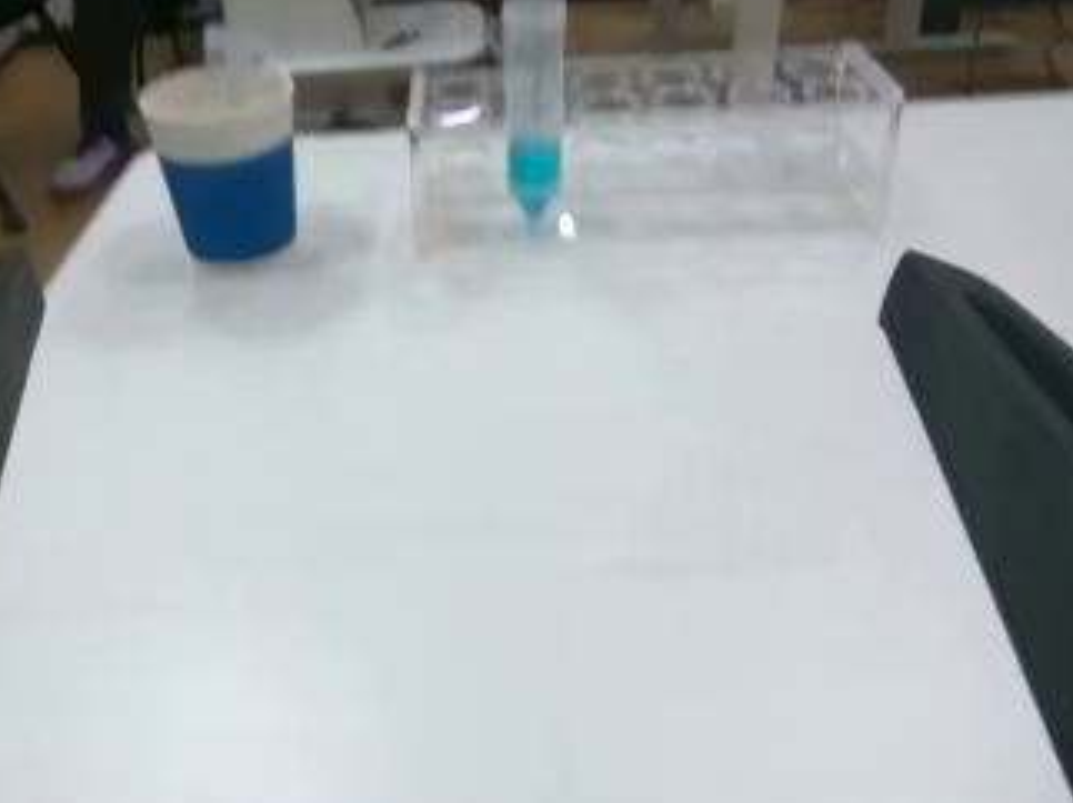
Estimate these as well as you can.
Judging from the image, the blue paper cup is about 9.7 cm long.
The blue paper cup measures 6.2 cm across.
